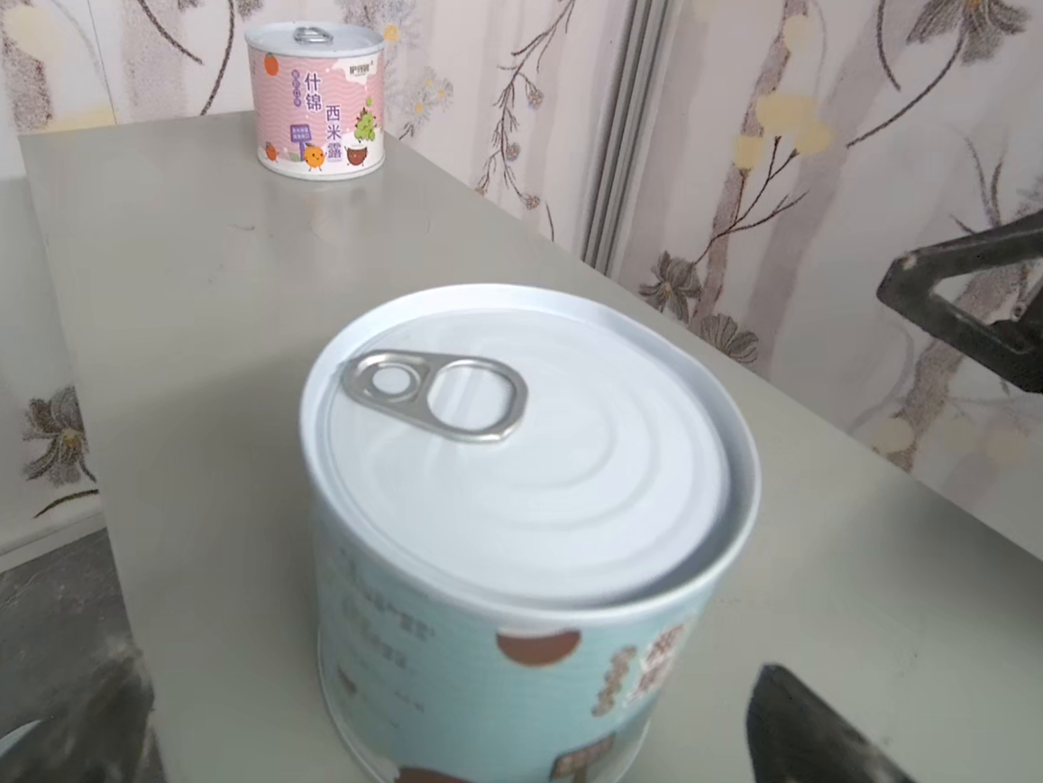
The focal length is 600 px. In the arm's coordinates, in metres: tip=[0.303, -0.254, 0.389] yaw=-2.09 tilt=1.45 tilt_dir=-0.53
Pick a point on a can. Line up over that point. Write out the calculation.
Can: pixel (535, 465)
Going straight down, the gripper lands at: (439, 690)
Gap right in the picture ≈ 0.015 m
Gap up in the picture ≈ 0.021 m
Picture right, in the arm's axes = (cos(yaw), sin(yaw)) = (cos(-2.09), sin(-2.09)) = (-0.496, -0.868)
Picture up, in the arm's axes = (-sin(yaw), cos(yaw)) = (0.868, -0.496)
Move = gap right * picture right + gap up * picture up = 0.015 * (-0.496, -0.868) + 0.021 * (0.868, -0.496) = (0.011, -0.023) m
Target = tip + move = (0.303, -0.254) + (0.011, -0.023) = (0.314, -0.277) m
Length of the move = sqrt(0.011^2 + (-0.023)^2) = 0.025 m
Lined up before the move (within 0.02 m)? 0.025 >= 0.02, so no
